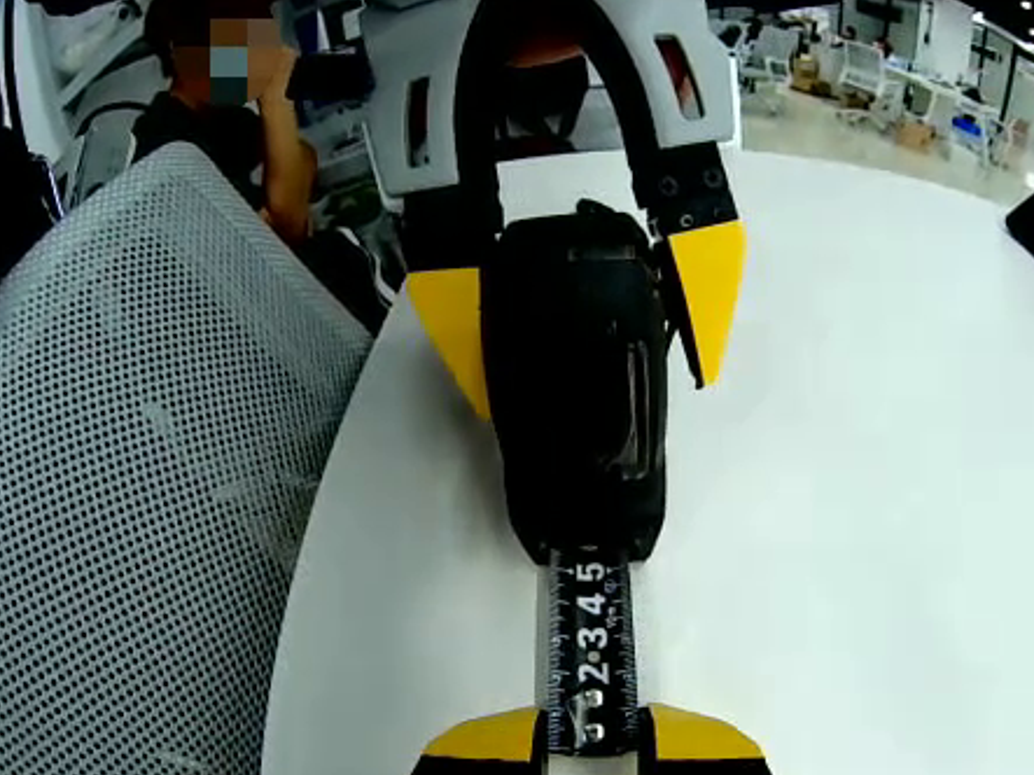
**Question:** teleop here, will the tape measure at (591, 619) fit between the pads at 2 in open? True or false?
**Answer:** true

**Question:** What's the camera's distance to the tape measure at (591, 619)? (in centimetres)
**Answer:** 12.7 cm

